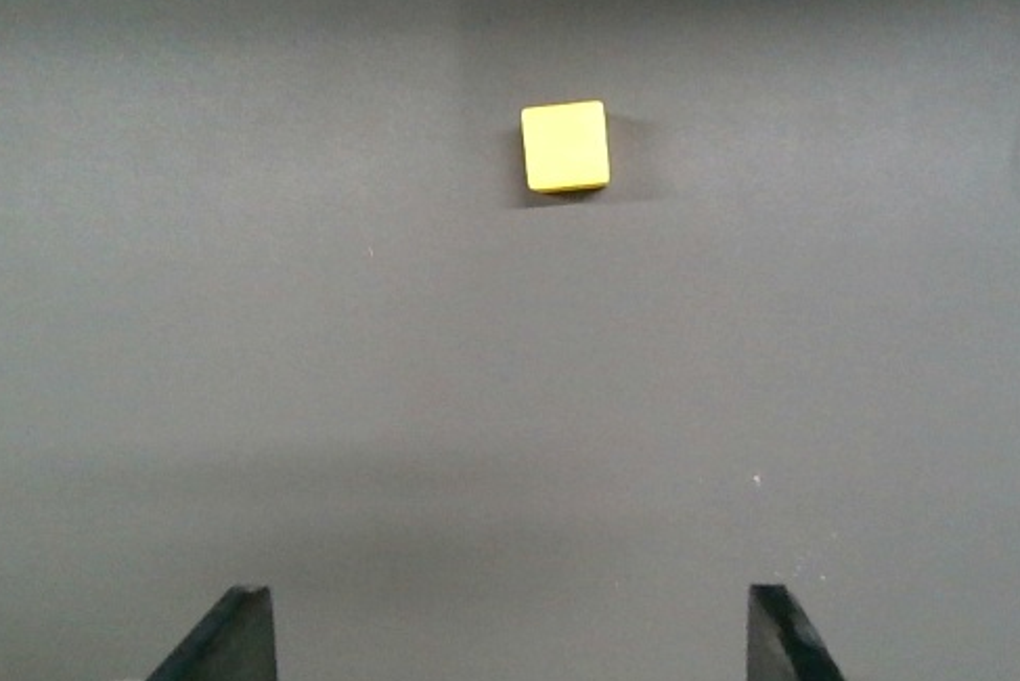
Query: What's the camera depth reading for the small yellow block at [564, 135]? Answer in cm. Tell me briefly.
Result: Roughly 49.3 centimeters.
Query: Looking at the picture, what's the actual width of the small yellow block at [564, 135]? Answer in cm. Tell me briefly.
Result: Probably around 4.8 centimeters.
